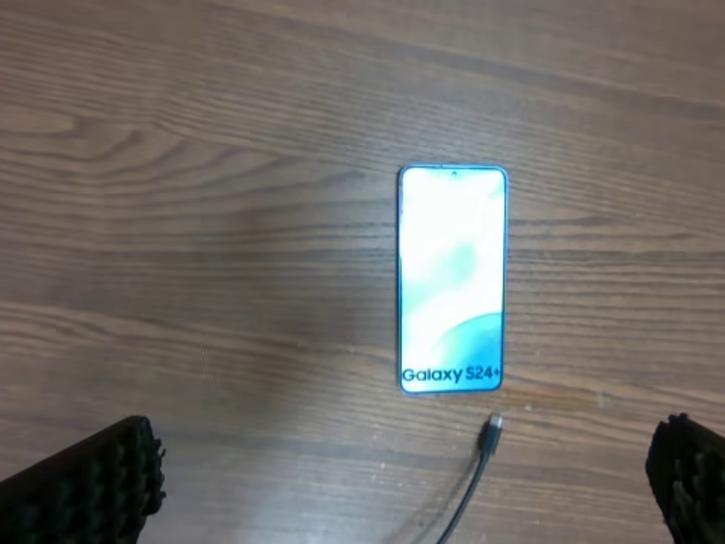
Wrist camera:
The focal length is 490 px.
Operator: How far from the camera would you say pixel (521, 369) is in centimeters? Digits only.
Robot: 35.4
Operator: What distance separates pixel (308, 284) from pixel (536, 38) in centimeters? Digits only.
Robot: 23.5
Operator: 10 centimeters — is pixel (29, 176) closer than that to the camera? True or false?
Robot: False.
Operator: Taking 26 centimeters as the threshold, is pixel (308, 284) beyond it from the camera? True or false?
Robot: True.
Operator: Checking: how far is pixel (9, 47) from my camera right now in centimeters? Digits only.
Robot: 31.8
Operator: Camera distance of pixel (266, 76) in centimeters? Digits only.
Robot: 32.8
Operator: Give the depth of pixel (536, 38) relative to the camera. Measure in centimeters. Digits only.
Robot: 33.6
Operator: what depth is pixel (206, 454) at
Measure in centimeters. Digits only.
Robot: 34.5
